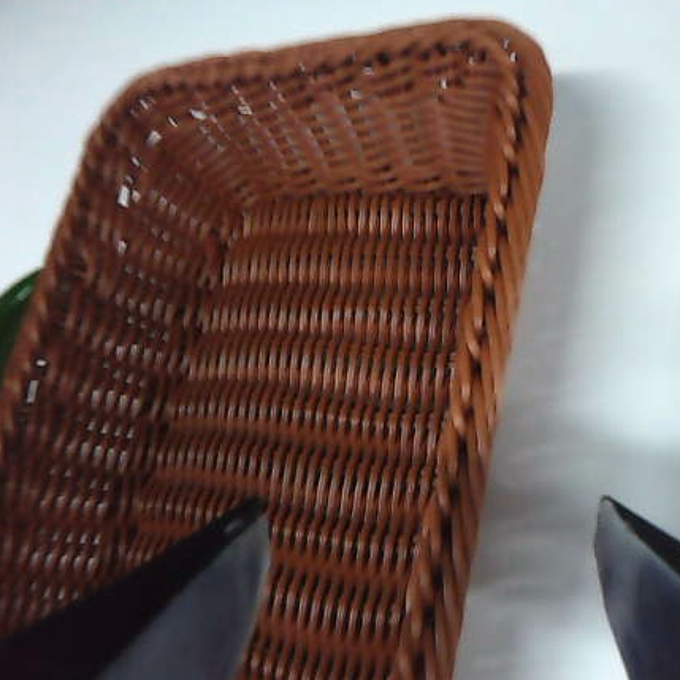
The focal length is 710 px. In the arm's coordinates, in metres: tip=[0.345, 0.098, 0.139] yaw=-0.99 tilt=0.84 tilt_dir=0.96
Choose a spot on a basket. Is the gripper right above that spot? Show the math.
Basket: pixel (270, 316)
Spot straight below the gripper: (562, 585)
Error right in the picture ≈ -0.111 m
Error up in the picture ≈ 0.108 m
Picture right, in the arm's axes = (cos(yaw), sin(yaw)) = (cos(-0.99), sin(-0.99)) = (0.549, -0.836)
Picture up, in the arm's axes = (-sin(yaw), cos(yaw)) = (0.836, 0.549)
Move = error right × picture right + error up × picture up = -0.111 × (0.549, -0.836) + 0.108 × (0.836, 0.549) = (0.029, 0.152) m
New position = tip + move = (0.345, 0.098) + (0.029, 0.152) = (0.374, 0.250) m
Length of the move = √(0.029² + 0.152²) = 0.155 m
Lined up (within 0.02 m)? 0.155 ≥ 0.02, so no
